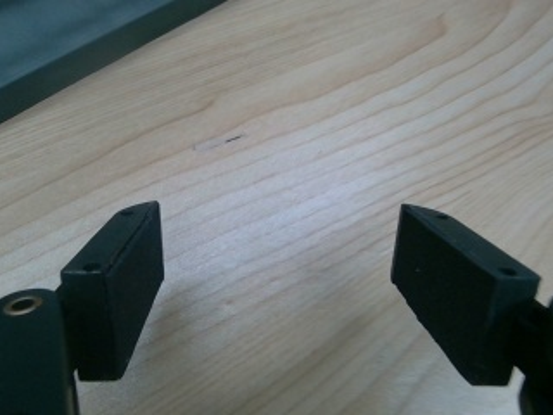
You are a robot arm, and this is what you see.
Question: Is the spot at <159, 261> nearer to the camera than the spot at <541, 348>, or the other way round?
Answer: spot at <541, 348>

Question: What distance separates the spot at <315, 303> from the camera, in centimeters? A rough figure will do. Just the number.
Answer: 12

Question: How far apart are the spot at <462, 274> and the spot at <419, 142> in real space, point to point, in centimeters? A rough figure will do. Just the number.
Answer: 9

